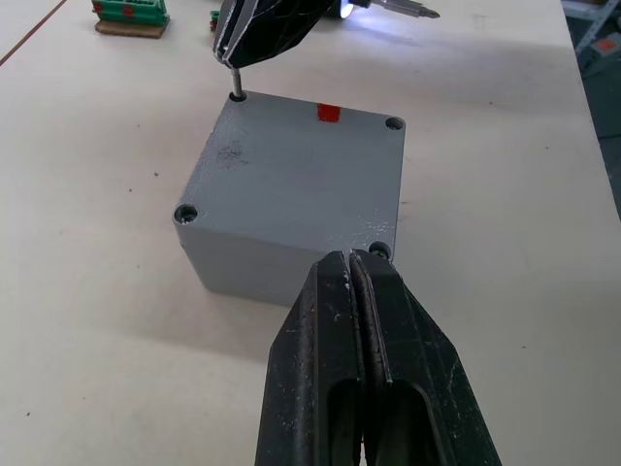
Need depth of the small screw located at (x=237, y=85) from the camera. 15.7 cm
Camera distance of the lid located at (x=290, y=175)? 14.1 cm
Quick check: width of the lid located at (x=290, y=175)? 7.4 cm
